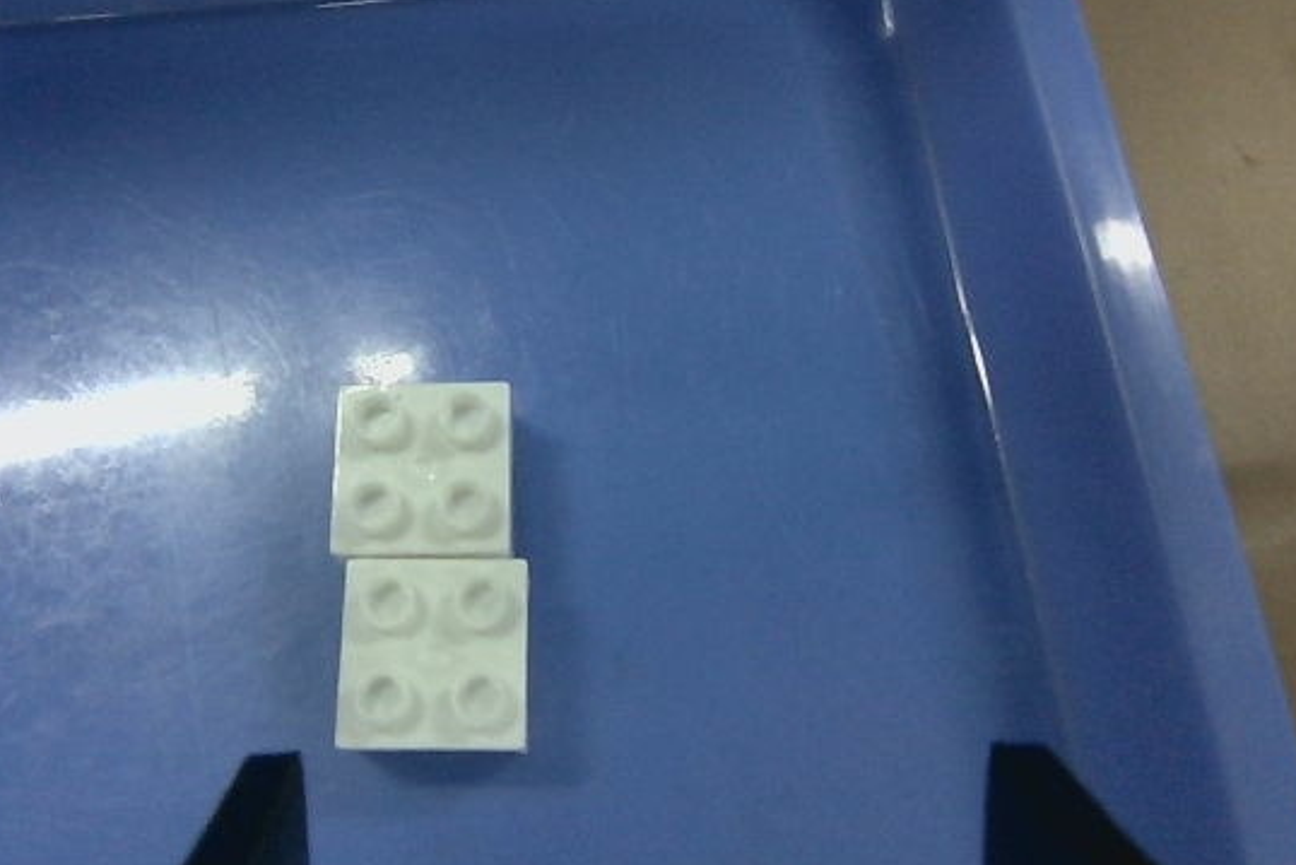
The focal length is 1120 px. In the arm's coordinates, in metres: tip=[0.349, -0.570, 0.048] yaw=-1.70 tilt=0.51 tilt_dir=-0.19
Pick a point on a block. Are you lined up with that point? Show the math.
Block: at (432, 666)
Spot straight below the gripper: (616, 788)
Offset right in the picture ≈ -0.032 m
Offset up in the picture ≈ 0.019 m
Picture right, in the arm's axes = (cos(yaw), sin(yaw)) = (cos(-1.70), sin(-1.70)) = (-0.129, -0.992)
Picture up, in the arm's axes = (-sin(yaw), cos(yaw)) = (0.992, -0.129)
Move = offset right × picture right + offset up × picture up = -0.032 × (-0.129, -0.992) + 0.019 × (0.992, -0.129) = (0.023, 0.029) m
Goal = tip + move = (0.349, -0.570) + (0.023, 0.029) = (0.372, -0.541) m
Distance to move = √(0.023² + 0.029²) = 0.037 m
Lined up (within 0.02 m)? 0.037 ≥ 0.02, so no
